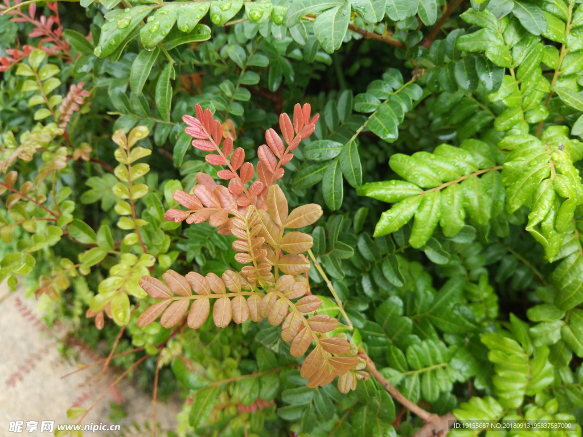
Operator: Give the depth of the green leaflet at <389, 190> relative to the camera. I need it in centimetres.
Robot: The distance between the camera and the green leaflet at <389, 190> comes out to 17.0 cm.
Operator: Please tell me whether the green leaf with raindrops at <119, 29> or the thin twig at <102, 361> is farther from the camera.
Robot: Measured from the camera, the farther of the green leaf with raindrops at <119, 29> and the thin twig at <102, 361> is the thin twig.
Operator: The point at <142, 264> is how far from the camera, in centimetres?
Robot: The distance between the camera and the point at <142, 264> comes out to 18.4 cm.
Operator: Depth to the leaf stem at <331, 289>, please. I need it in centimetres.
Robot: From the viewpoint of this photo, the leaf stem at <331, 289> is 15.9 cm away.
Operator: Depth of the brown branch at <374, 36> from the viewer, in centimetres?
Robot: From where the picture was taken, the brown branch at <374, 36> is about 18.2 cm away.
Operator: The point at <258, 302> — depth, in centimetres?
Robot: Measured from the camera, the point at <258, 302> is 13.5 cm away.
Operator: Is the point at <367, 333> less than 10 cm out from the lens?
Robot: no
